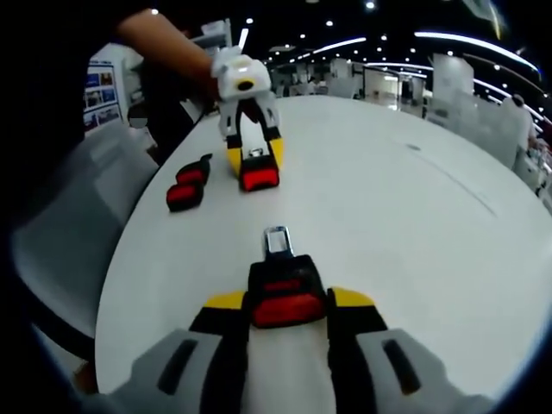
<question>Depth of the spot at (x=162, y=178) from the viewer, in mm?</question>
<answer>I'd estimate 335 millimeters.</answer>
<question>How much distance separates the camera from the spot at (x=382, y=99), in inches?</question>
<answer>It's about 166.8 inches away.</answer>
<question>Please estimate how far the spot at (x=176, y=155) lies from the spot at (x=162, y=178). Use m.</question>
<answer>roughly 0.151 meters</answer>
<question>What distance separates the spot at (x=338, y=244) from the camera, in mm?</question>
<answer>163 millimeters, roughly.</answer>
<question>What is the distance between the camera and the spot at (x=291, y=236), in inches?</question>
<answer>Approximately 6.9 inches.</answer>
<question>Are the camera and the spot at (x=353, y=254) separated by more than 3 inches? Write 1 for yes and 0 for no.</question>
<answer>1</answer>
